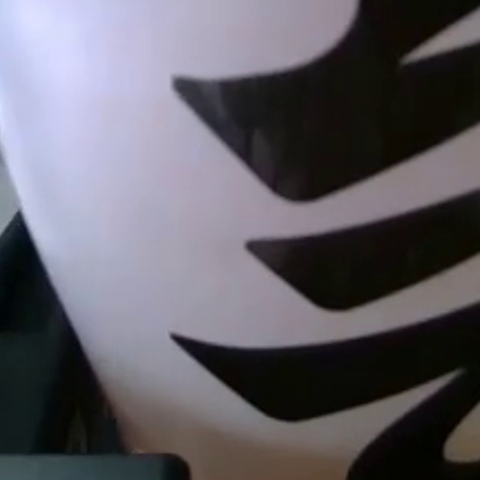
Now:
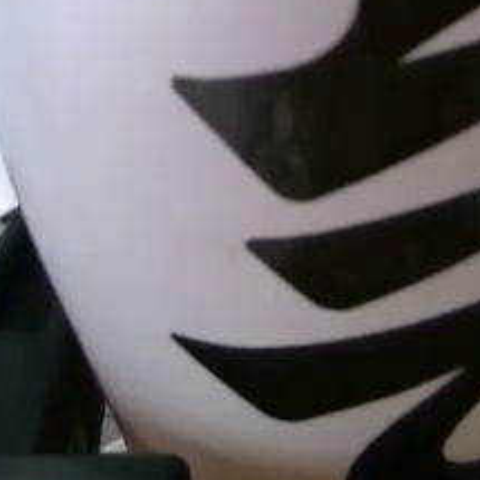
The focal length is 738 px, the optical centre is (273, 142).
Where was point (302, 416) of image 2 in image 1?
on the gripper
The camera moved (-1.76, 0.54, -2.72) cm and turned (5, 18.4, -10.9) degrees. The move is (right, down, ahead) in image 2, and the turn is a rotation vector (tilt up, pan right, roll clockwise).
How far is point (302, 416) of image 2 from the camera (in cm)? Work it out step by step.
Match in image 1: it moves with the camera, so can't triangulate
Depth ≈ 6.6 cm
